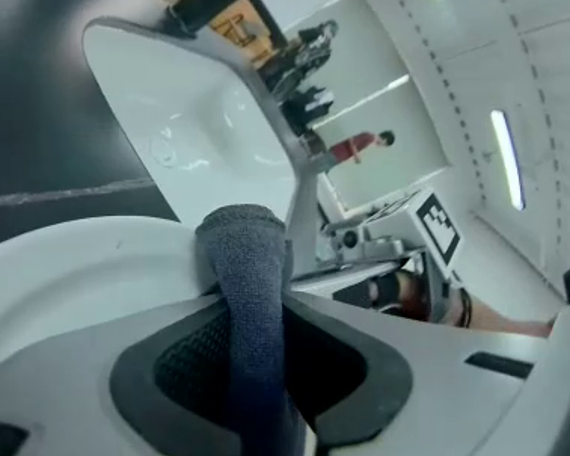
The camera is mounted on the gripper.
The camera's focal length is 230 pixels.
**Can you tell how much farther the camera is from the spot at pixel (214, 97) than from the spot at pixel (148, 106)? [centimeters] Answer in a sentence.**
How much farther the spot at pixel (214, 97) is than the spot at pixel (148, 106) from the camera: 14.0 centimeters.

**what depth is the dark knitted cloth at pixel (240, 248) at
[centimeters] Answer in a sentence.**
The dark knitted cloth at pixel (240, 248) appears at a camera distance of 9.0 centimeters.

**What's nearer the camera in this picture, the spot at pixel (137, 58) or the spot at pixel (104, 15)? Answer in a sentence.**
Of the spot at pixel (137, 58) and the spot at pixel (104, 15), nearest the camera position is the spot at pixel (104, 15).

